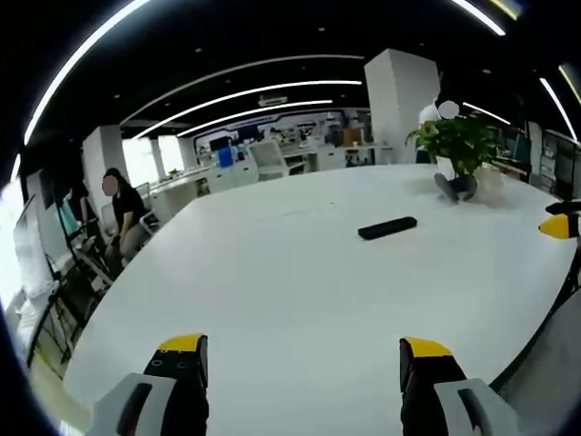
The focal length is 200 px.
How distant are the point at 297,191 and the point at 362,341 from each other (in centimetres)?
67.3

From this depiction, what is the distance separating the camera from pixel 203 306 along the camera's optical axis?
0.289 m

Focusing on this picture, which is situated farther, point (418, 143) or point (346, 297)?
point (418, 143)

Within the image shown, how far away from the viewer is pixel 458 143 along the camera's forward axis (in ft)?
1.553

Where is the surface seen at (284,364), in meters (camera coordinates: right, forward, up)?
(-0.010, 0.180, -0.161)

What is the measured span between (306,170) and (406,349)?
7.295ft

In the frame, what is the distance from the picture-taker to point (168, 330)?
0.239 meters

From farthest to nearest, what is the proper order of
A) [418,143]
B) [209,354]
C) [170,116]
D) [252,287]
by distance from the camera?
[170,116], [418,143], [252,287], [209,354]

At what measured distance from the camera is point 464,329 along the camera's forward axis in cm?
14.7

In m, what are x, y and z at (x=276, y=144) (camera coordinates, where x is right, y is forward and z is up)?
(-0.143, 1.889, 0.727)

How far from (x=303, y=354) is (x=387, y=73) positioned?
3410mm

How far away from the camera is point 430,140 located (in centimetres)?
57.7

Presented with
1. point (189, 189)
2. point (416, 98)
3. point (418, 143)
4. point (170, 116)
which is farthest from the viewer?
point (170, 116)

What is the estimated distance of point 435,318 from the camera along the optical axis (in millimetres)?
181

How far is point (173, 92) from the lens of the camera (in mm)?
2835

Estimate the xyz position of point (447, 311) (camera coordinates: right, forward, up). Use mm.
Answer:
(205, 183, -119)

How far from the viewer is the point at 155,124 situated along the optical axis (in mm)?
3734

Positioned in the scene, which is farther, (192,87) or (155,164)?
(155,164)

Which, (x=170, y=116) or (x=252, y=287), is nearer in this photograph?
(x=252, y=287)

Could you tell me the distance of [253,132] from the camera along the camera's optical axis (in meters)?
4.928

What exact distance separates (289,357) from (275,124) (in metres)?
5.586

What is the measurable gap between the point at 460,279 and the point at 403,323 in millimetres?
139

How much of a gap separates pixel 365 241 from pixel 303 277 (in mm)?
155
